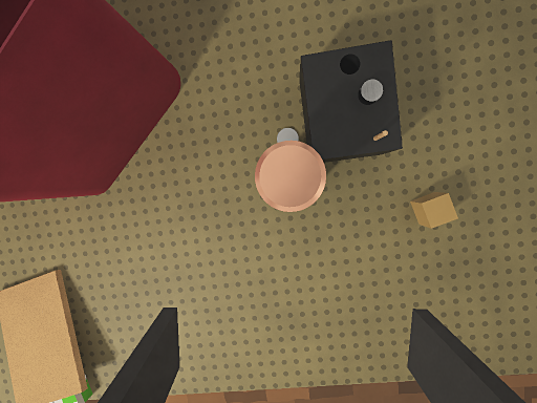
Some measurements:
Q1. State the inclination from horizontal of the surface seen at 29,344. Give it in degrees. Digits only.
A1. 11

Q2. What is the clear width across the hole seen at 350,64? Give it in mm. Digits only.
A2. 19

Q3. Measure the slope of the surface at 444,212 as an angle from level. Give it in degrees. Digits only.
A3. 0

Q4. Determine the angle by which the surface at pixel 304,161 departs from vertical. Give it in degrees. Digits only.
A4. 90

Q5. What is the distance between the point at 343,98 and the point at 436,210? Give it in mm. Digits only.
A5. 156

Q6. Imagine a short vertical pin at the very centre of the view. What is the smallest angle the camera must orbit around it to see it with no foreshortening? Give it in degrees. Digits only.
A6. 84

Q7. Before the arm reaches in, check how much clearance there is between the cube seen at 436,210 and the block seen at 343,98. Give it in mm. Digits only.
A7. 64

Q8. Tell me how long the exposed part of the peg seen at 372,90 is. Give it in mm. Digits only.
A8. 12

